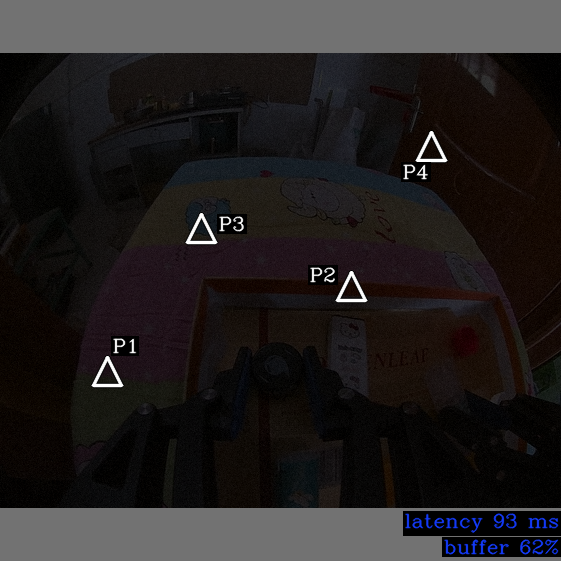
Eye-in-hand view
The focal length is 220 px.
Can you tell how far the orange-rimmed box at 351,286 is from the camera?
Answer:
Roughly 13 centimeters from the viewpoint.
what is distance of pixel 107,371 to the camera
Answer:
It's roughly 11 centimeters from the lens.
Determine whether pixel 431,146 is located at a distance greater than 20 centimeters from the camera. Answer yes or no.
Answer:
Yes.
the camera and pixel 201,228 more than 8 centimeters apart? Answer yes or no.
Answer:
Yes.
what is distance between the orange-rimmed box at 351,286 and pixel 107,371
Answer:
Roughly 18 centimeters.
